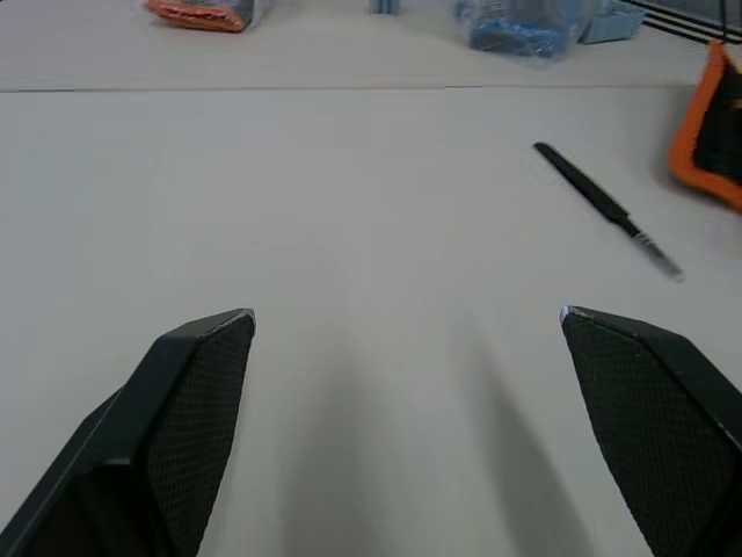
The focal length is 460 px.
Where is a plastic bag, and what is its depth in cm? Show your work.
Location: (522, 28)
Endpoints: (464, 30), (582, 30)
Apparent size = 582 - 464 = 118 px
Actual size ≈ 8.9 cm
Depth = focal length × actual size / apparent size = 460 × 8.9 / 118 = 34.7 cm
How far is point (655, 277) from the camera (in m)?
0.166
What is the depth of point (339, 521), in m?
0.100
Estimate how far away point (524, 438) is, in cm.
11.4
